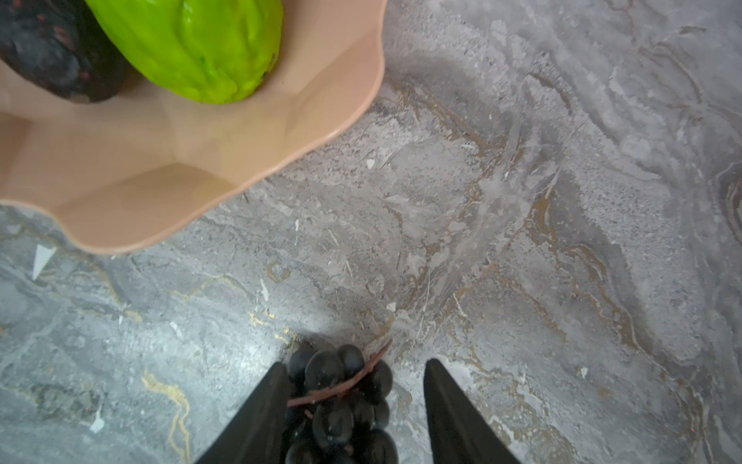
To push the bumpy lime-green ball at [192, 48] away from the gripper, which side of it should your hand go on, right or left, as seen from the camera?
right
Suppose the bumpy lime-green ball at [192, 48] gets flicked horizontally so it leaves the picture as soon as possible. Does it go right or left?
left
